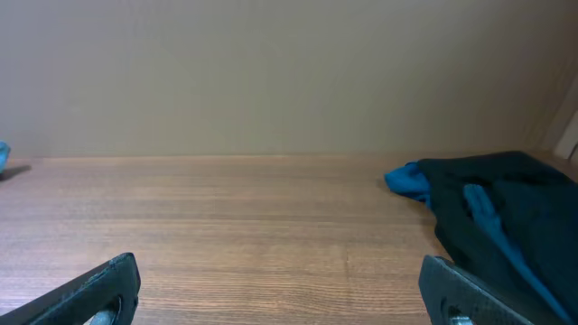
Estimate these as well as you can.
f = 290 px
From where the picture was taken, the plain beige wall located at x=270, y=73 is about 21.7 inches away.
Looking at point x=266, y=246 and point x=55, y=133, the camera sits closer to point x=266, y=246.
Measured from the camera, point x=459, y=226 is 14.2 inches away.
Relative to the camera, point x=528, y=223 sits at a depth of 12.7 inches.
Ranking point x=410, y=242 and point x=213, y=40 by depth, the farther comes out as point x=213, y=40.
